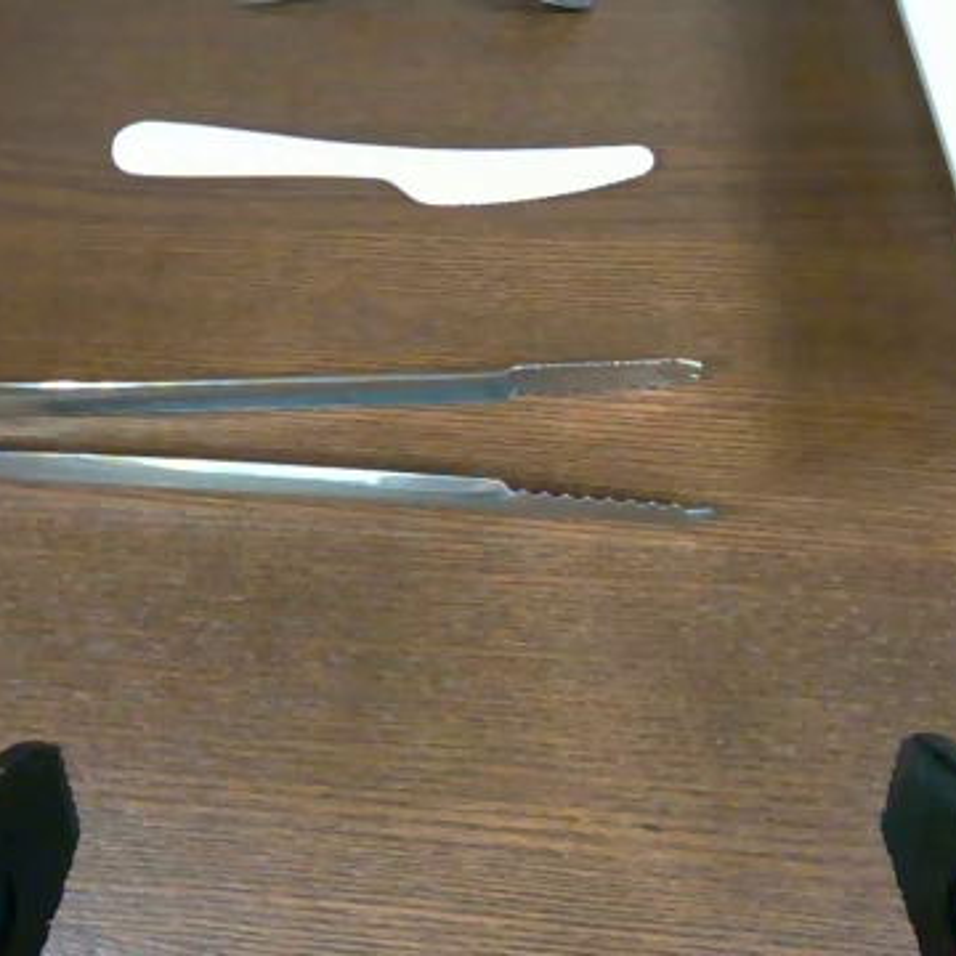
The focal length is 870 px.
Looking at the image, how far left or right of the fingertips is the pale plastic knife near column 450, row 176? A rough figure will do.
For the pale plastic knife near column 450, row 176: 0.01 metres left.
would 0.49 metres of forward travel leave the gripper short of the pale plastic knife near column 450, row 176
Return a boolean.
False
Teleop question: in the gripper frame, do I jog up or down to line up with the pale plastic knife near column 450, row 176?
In the gripper frame, the vertical direction toward the pale plastic knife near column 450, row 176 is up.
